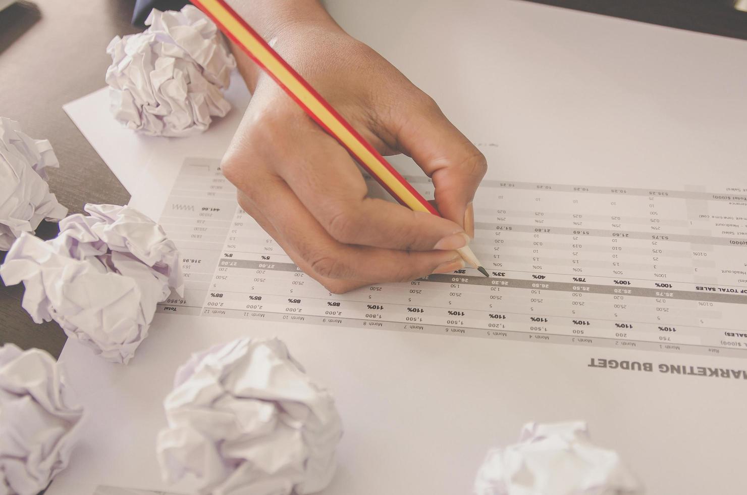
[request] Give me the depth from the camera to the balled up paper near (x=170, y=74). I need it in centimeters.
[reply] 41.8cm.
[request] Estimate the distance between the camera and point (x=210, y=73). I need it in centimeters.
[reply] 43.2cm.
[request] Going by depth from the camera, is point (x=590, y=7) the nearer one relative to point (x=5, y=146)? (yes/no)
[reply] No.
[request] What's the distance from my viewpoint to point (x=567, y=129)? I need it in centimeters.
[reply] 42.9cm.
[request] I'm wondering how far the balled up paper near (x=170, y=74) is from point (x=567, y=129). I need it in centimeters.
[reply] 20.0cm.
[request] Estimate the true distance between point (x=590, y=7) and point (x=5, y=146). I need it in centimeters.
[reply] 32.2cm.
